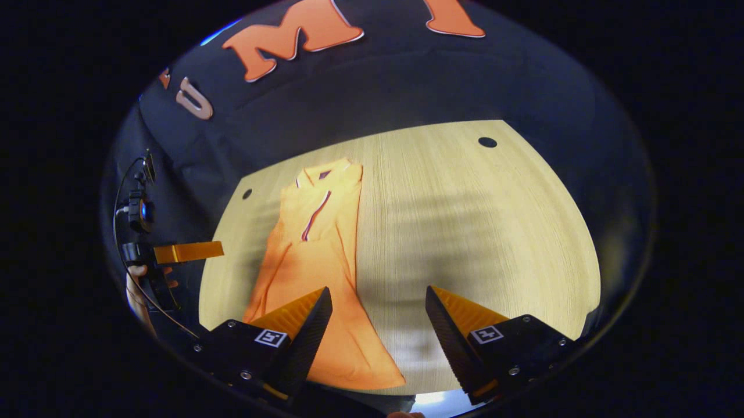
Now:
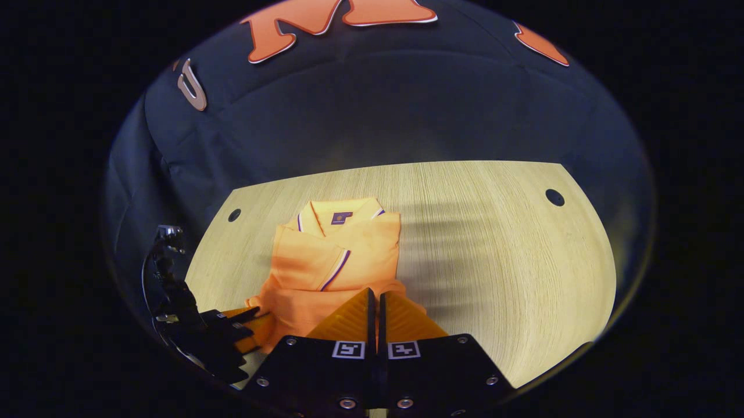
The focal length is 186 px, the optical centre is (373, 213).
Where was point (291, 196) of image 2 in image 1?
[289, 172]
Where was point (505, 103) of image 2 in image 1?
[429, 79]
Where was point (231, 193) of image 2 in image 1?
[240, 180]
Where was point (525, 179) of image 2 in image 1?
[461, 132]
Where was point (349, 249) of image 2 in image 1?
[329, 190]
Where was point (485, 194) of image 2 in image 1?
[424, 146]
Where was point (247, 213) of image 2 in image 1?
[257, 191]
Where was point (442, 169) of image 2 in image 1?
[394, 136]
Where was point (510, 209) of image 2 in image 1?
[443, 153]
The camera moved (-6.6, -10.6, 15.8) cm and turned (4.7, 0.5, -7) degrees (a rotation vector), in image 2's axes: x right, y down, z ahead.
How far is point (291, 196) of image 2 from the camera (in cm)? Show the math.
Same point in image 1: (289, 172)
Lens distortion: too large to triangulate
Depth ≈ 46.2 cm
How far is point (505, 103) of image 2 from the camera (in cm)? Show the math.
Same point in image 1: (429, 79)
Lens distortion: too large to triangulate
Depth ≈ 23.3 cm
